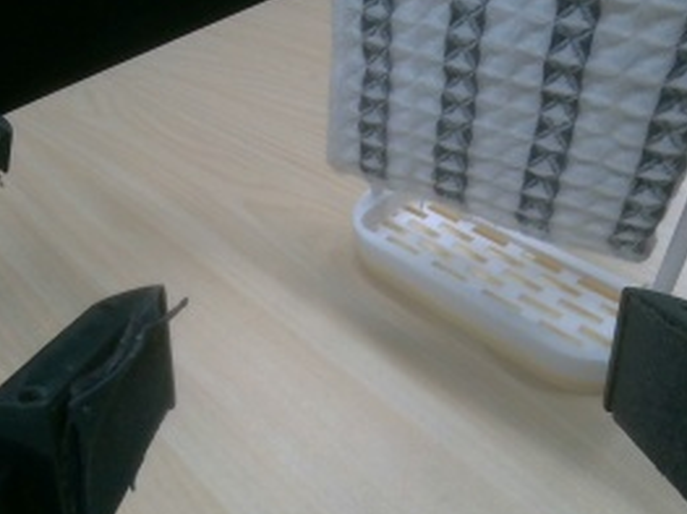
**In this picture, how far from the camera is point [249, 45] in mm?**
The camera is 561 mm from point [249, 45].

**Estimate the camera's range to point [654, 35]. I need it in mm.**
Its depth is about 162 mm.

**What depth would a depth sensor at the camera report for point [596, 30] in mm?**
171 mm.

**Given point [643, 335] and point [84, 502], return the one farther from the camera.**
I'd go with point [643, 335].

**I want to know how far point [510, 40] is from the camera. I need it in mm.**
Roughly 188 mm from the viewpoint.

**depth from camera for point [181, 259]
I need it in mm.**
Around 344 mm.

**If you measured straight from point [654, 35] to point [181, 259] with a ruler, what would you get in mm?**
Roughly 268 mm.

